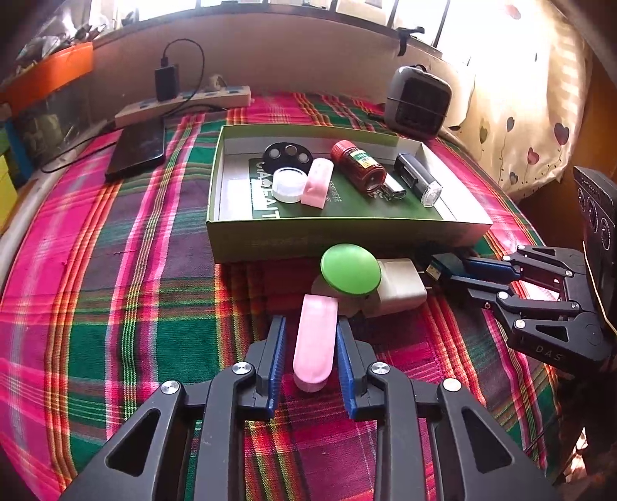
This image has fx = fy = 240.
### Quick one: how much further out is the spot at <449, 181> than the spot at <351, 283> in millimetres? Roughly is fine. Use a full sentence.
In this image, the spot at <449, 181> is behind the spot at <351, 283> by roughly 106 millimetres.

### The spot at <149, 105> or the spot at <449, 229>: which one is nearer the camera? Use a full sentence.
Of the spot at <149, 105> and the spot at <449, 229>, the camera is closer to the spot at <449, 229>.

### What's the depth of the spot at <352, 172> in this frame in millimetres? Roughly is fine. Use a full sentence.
The camera is separated from the spot at <352, 172> by 202 millimetres.

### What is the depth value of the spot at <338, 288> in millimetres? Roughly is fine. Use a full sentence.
The range from the camera to the spot at <338, 288> is 115 millimetres.

